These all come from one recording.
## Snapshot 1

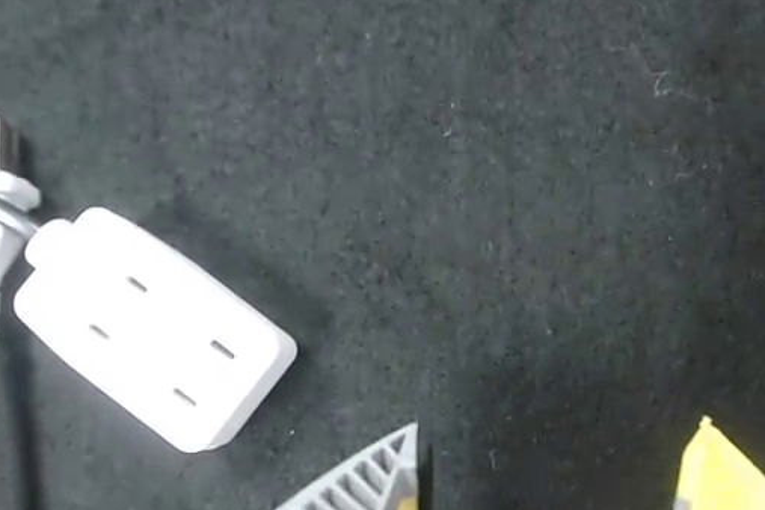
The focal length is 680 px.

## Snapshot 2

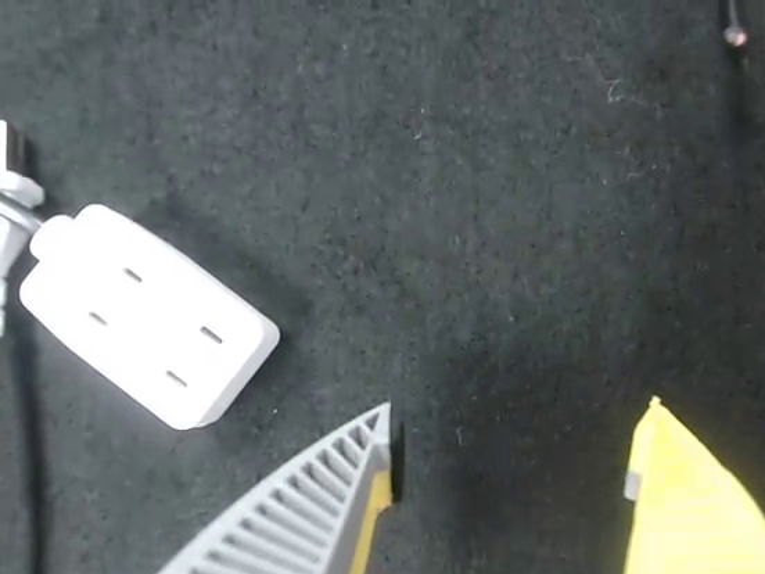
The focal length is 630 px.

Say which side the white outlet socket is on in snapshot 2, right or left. left
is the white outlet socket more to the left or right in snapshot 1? left
